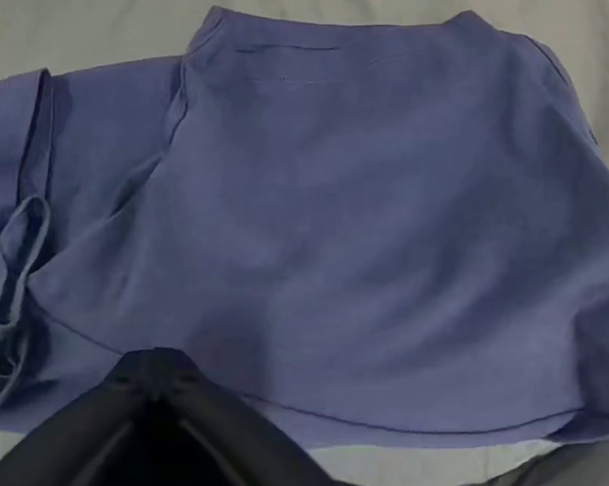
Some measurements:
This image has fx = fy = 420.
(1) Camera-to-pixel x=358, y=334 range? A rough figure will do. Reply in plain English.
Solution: The z-distance from the camera to pixel x=358, y=334 is 0.15 meters.
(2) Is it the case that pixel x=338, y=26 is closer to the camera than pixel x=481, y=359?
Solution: no
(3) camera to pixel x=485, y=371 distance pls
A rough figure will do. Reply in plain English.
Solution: Pixel x=485, y=371 has a depth from the camera of 0.15 meters.
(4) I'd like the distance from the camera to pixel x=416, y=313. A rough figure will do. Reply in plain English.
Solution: In this image, the depth of pixel x=416, y=313 is roughly 0.15 meters.
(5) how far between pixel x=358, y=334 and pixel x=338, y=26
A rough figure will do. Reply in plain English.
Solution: Pixel x=358, y=334 and pixel x=338, y=26 sit about 0.15 meters from each other.
